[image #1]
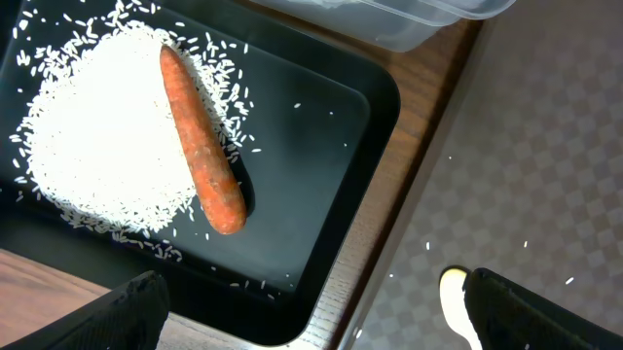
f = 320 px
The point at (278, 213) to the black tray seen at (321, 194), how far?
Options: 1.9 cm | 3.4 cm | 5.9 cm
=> 3.4 cm
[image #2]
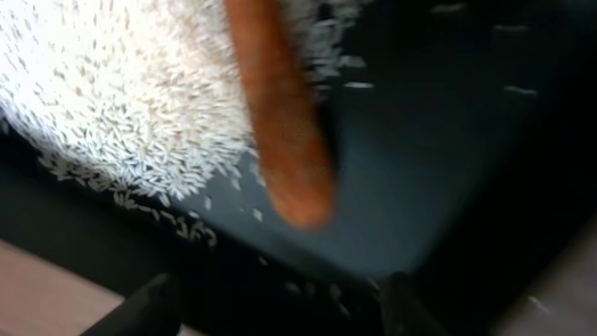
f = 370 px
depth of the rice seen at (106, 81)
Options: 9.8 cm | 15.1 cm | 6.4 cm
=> 15.1 cm
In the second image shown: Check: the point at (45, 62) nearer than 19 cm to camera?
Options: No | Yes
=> Yes
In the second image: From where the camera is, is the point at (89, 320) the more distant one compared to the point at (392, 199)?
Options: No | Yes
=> Yes
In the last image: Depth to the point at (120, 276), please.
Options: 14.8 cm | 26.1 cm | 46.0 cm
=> 14.8 cm
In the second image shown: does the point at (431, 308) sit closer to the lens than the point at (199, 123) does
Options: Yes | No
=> Yes
